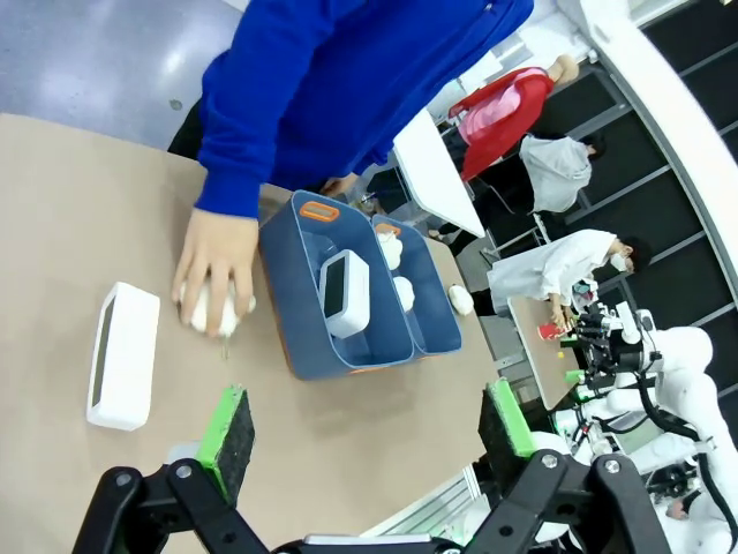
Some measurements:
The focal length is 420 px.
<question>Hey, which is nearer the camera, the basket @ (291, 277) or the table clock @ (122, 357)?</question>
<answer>The table clock.</answer>
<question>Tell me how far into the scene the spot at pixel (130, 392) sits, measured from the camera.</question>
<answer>0.319 meters.</answer>
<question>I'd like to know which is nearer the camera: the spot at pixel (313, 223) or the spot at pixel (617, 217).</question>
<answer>The spot at pixel (313, 223).</answer>
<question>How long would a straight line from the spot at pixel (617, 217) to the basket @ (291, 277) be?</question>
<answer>4.670 meters.</answer>
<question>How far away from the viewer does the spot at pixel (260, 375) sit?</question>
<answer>0.528 meters.</answer>
